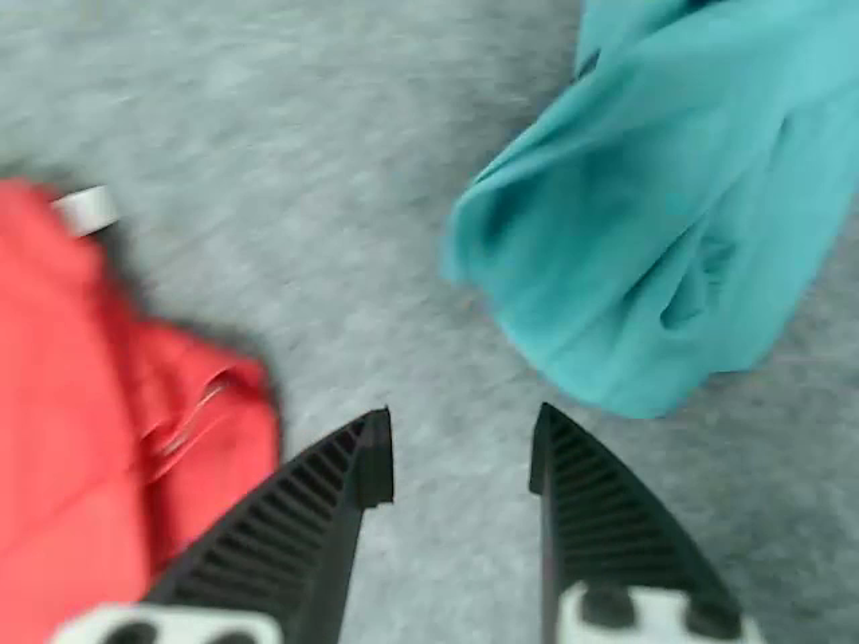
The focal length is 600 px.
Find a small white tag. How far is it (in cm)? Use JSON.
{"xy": [87, 211], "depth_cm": 22.9}
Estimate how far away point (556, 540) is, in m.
0.090
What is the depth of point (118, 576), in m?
0.197
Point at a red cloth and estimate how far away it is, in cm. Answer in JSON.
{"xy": [138, 428], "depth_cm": 20.6}
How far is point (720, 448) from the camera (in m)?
0.202
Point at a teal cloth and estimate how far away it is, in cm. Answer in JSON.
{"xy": [642, 240], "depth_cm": 19.0}
